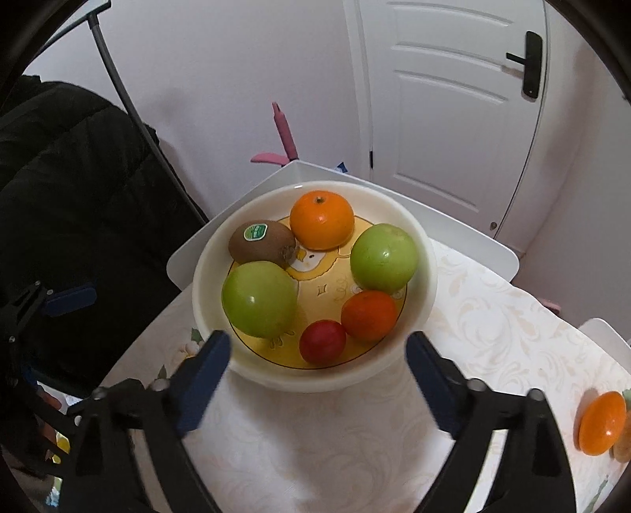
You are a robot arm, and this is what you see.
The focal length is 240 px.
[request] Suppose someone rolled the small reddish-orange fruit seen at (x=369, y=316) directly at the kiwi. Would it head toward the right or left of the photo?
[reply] left
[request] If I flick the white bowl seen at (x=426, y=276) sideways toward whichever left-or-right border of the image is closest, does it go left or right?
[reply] right
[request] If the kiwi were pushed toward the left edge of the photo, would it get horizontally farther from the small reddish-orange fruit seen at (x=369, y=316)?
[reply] yes
